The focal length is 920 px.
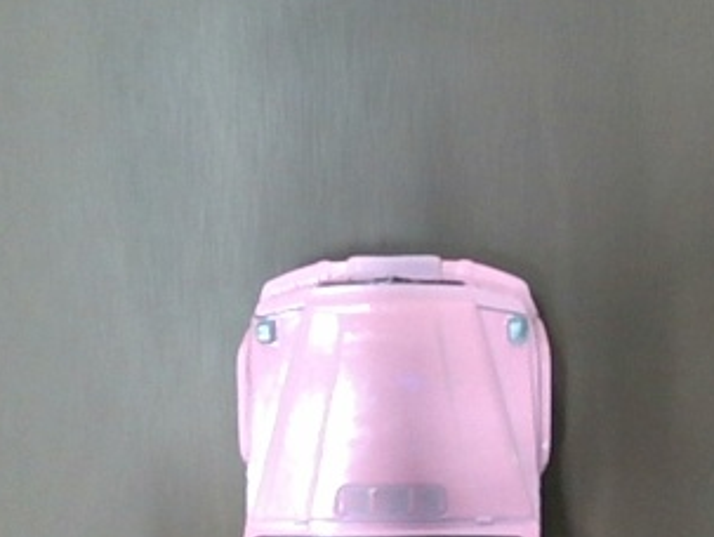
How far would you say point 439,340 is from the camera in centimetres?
13.4

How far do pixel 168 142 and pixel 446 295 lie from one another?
0.06 m

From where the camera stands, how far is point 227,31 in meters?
0.17

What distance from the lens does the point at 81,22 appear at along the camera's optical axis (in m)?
0.17

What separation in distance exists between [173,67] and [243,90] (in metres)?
0.01

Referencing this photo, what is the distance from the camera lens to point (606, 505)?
6.36 inches

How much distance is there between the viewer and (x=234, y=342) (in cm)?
16.7

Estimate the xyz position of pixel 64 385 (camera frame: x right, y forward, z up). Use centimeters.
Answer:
(-5.3, 17.1, -2.2)

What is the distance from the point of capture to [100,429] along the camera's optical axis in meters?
0.17

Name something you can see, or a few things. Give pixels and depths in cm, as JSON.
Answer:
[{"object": "pink hood", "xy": [397, 422], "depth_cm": 13.2}]

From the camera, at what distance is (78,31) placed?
0.554 feet

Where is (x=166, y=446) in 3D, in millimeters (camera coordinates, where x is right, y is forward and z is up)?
(-35, 169, -33)

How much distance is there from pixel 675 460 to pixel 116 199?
111 mm

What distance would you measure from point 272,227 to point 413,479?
5.7 centimetres

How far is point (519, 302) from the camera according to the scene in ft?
0.45

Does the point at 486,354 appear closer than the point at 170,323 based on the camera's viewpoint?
Yes

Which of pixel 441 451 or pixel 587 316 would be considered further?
pixel 587 316
